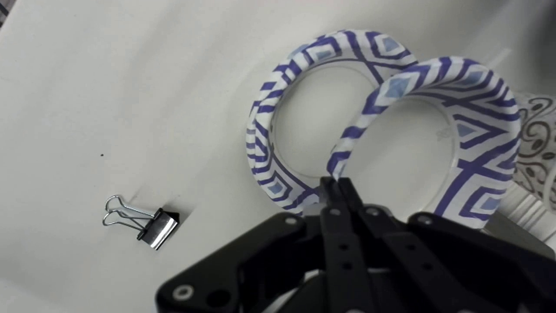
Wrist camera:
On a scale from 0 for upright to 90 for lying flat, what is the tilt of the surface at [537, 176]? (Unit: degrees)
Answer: Approx. 11°
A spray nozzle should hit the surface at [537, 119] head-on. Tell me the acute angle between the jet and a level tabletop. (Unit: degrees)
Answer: Approx. 8°
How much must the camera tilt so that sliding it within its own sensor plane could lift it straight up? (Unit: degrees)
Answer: Approx. 58°
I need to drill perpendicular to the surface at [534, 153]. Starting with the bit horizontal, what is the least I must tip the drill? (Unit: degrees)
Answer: Approx. 11°
